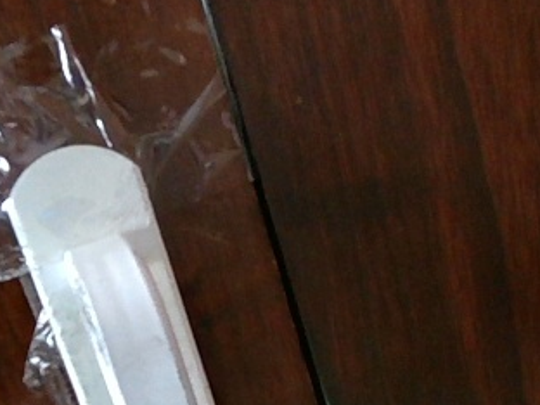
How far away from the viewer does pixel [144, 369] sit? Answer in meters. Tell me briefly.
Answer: 0.129 m, roughly.
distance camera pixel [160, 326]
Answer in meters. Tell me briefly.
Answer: Maybe 0.131 m.
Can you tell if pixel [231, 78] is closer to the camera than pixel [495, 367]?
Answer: yes
